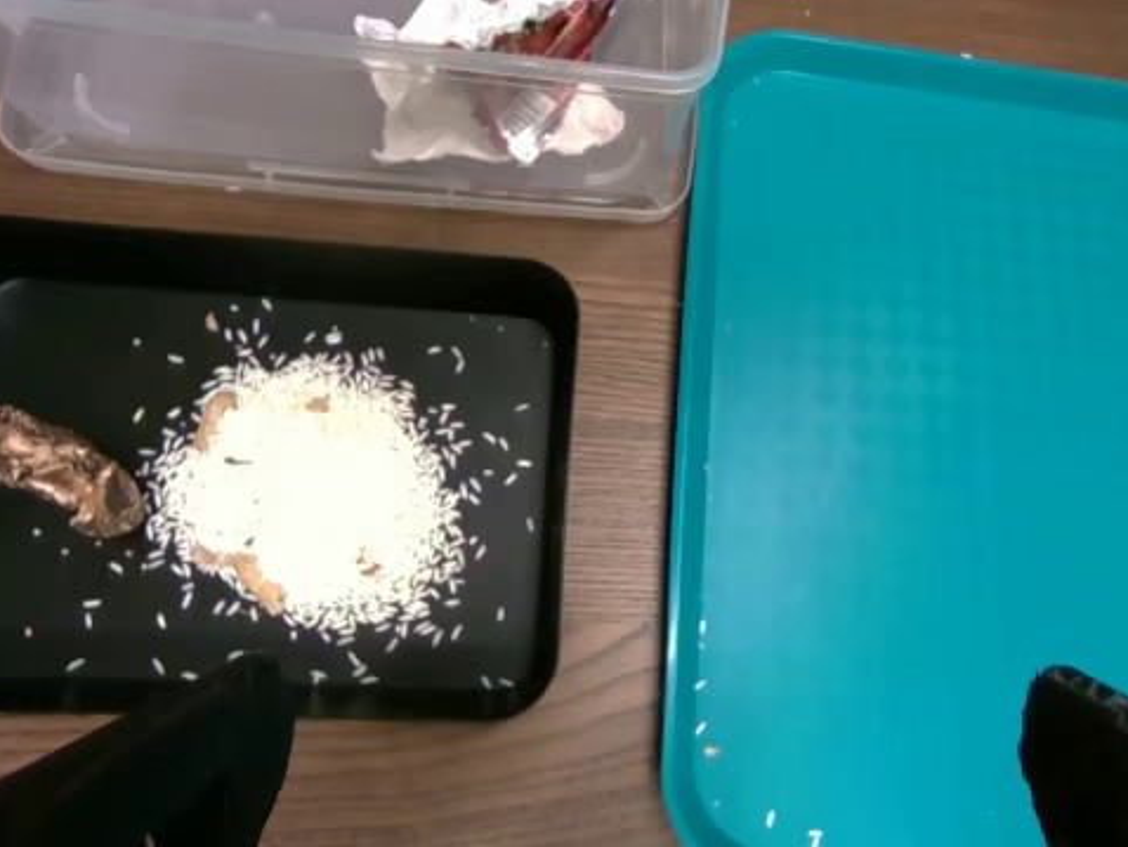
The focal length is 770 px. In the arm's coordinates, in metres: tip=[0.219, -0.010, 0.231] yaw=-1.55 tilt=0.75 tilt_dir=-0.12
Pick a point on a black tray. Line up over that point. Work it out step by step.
Black tray: pixel (41, 293)
Going straight down, the gripper lands at: (581, 664)
Error right in the picture: about -0.242 m
Error up in the picture: about 0.151 m
Picture right, in the arm's axes = (cos(yaw), sin(yaw)) = (cos(-1.55), sin(-1.55)) = (0.021, -1.000)
Picture up, in the arm's axes = (-sin(yaw), cos(yaw)) = (1.000, 0.021)
Move = error right * picture right + error up * picture up = -0.242 * (0.021, -1.000) + 0.151 * (1.000, 0.021) = (0.146, 0.245) m
New position = tip + move = (0.219, -0.010) + (0.146, 0.245) = (0.365, 0.235) m
Length of the move = sqrt(0.146^2 + 0.245^2) = 0.285 m
Already lined up (within 0.02 m)? 0.285 >= 0.02, so no
